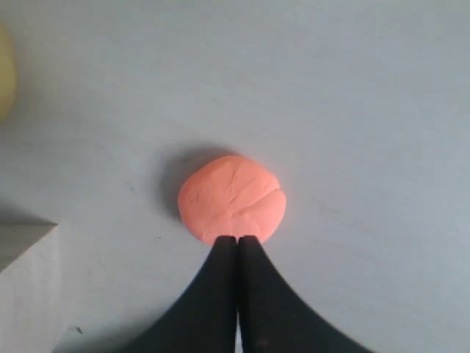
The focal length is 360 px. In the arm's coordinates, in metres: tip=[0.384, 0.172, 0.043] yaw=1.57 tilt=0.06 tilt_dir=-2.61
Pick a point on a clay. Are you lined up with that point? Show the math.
Clay: at (233, 198)
Where the gripper would land: (239, 200)
Gap right in the image ≈ -0.002 m
Gap up in the image ≈ 0.001 m
Image right, in the arm's axes = (cos(yaw), sin(yaw)) = (cos(1.57), sin(1.57)) = (0.001, 1.000)
Image up, in the arm's axes = (-sin(yaw), cos(yaw)) = (-1.000, 0.001)
Move = gap right × image right + gap up × image up = -0.002 × (0.001, 1.000) + 0.001 × (-1.000, 0.001) = (-0.001, -0.002) m
Goal = tip + move = (0.384, 0.172) + (-0.001, -0.002) = (0.383, 0.170) m
Length of the move = √((-0.001)² + (-0.002)²) = 0.002 m
Lined up (within 0.02 m)? 0.002 < 0.02, so yes
